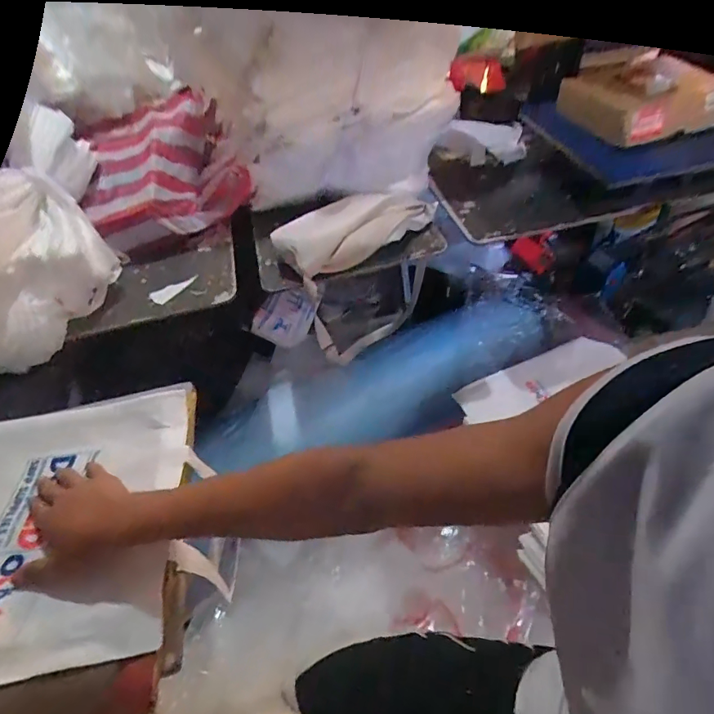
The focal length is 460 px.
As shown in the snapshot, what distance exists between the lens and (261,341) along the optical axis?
1263 millimetres

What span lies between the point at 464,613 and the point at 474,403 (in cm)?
53.1

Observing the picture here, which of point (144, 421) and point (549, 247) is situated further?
point (549, 247)

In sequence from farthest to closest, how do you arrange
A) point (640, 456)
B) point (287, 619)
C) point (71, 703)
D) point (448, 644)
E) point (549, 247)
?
point (549, 247) > point (287, 619) > point (448, 644) > point (71, 703) > point (640, 456)

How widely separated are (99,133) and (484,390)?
3.758ft

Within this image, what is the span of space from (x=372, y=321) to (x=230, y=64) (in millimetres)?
869

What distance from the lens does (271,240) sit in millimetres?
944

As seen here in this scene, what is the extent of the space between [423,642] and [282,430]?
0.67 metres

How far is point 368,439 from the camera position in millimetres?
1282

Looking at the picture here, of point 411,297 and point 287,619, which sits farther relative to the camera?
point 411,297

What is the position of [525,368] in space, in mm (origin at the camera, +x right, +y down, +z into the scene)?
(433, 30, 1181)

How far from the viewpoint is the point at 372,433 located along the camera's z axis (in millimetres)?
1286

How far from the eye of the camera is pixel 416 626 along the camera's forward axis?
1137 millimetres

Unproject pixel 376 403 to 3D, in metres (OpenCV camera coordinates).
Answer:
(0.054, 0.130, 1.301)

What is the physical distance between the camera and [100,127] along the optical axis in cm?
114.9

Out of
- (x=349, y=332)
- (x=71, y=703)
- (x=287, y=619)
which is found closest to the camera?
(x=71, y=703)

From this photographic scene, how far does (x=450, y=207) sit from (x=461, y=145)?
0.928ft

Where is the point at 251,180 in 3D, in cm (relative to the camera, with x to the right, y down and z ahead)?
(-24.8, -41.4, 107.8)

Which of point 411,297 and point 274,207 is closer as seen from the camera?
point 274,207

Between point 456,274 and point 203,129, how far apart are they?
2.730 ft

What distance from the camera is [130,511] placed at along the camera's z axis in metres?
0.45

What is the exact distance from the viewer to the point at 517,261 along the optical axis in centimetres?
151.3

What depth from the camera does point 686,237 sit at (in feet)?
5.72
